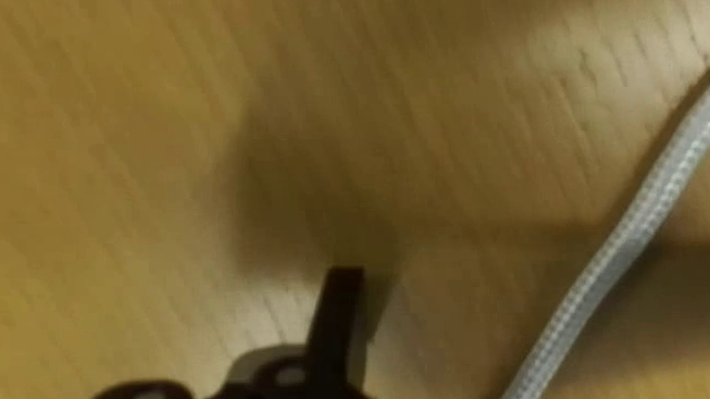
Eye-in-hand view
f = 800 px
<question>i need the depth for point (316, 123)</question>
<answer>15.3 centimeters.</answer>
<question>is point (709, 30) more distant from the lens than point (176, 314)</question>
<answer>No.</answer>
<question>From the camera, how far is point (319, 34)?</question>
<answer>14.8 centimeters.</answer>
<question>i need the depth for point (60, 83)</question>
<answer>15.5 centimeters.</answer>
<question>Estimate depth: point (481, 177).</question>
<answer>15.3 centimeters.</answer>
